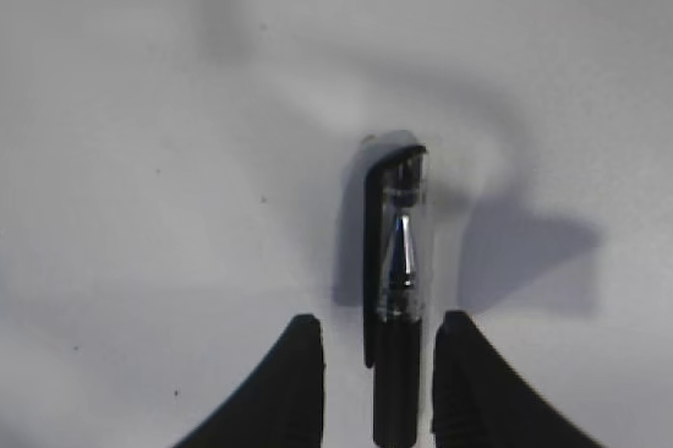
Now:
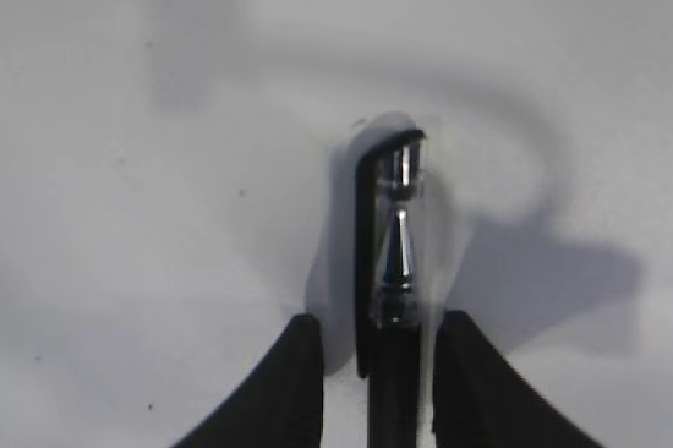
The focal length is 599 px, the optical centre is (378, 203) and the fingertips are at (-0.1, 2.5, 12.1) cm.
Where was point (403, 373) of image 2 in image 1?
[405, 362]
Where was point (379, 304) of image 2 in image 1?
[385, 300]
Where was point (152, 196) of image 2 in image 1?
[186, 199]
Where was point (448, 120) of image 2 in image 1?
[447, 134]
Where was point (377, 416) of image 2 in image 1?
[381, 403]
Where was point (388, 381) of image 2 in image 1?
[392, 368]
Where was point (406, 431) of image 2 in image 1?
[409, 415]
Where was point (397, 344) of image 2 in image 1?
[400, 337]
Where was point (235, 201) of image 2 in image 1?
[260, 206]
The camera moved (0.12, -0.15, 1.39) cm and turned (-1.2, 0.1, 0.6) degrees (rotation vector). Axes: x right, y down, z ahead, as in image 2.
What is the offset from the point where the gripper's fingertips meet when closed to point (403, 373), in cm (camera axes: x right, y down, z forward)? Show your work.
Match in image 1: (405, 362)
Lens distortion: small
Corrected for the turn = (405, 362) rotated by (1.2, -0.1, -0.6) degrees = (405, 348)
Shift in y = 348 - 373 = -25 px
Pixels from centre = 348 - 203 = 145 px
Depth = (focal length × move down - pixels from centre × move ahead) / shift = (599 × (-0.15) - 145 × 1.39) / (-25) = (-89.85 - 201.55) / (-25) = -291.4 / (-25) = 11.7 cm
Right of the camera = (x - centre x) × depth / focal length = (403 - 378) × 11.7 / 599 = 0.5 cm
Down from the camera = (y - centre y) × depth / focal length = (373 - 203) × 11.7 / 599 = 3.3 cm
Offset = (right, down, depth) - fingertips = (0.5, 3.3, 11.7) - (-0.1, 2.5, 12.1) = (0.6, 0.8, -0.4) cm
Would closing now pinch that exact spot? yes
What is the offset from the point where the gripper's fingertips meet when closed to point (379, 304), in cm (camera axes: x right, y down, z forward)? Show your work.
Match in image 1: (385, 300)
Lens distortion: small
Corrected for the turn = (385, 300) rotated by (1.2, -0.1, -0.6) degrees = (385, 287)
Shift in y = 287 - 304 = -17 px
Pixels from centre = 287 - 203 = 84 px
Depth = (focal length × move down - pixels from centre × move ahead) / shift = (599 × (-0.15) - 84 × 1.39) / (-17) = (-89.85 - 116.76) / (-17) = -206.61 / (-17) = 12.2 cm
Right of the camera = (x - centre x) × depth / focal length = (379 - 378) × 12.2 / 599 = 0.0 cm
Down from the camera = (y - centre y) × depth / focal length = (304 - 203) × 12.2 / 599 = 2.1 cm
Offset = (right, down, depth) - fingertips = (0.0, 2.1, 12.2) - (-0.1, 2.5, 12.1) = (0.1, -0.4, 0.1) cm
Would closing now pinch that exact spot? yes
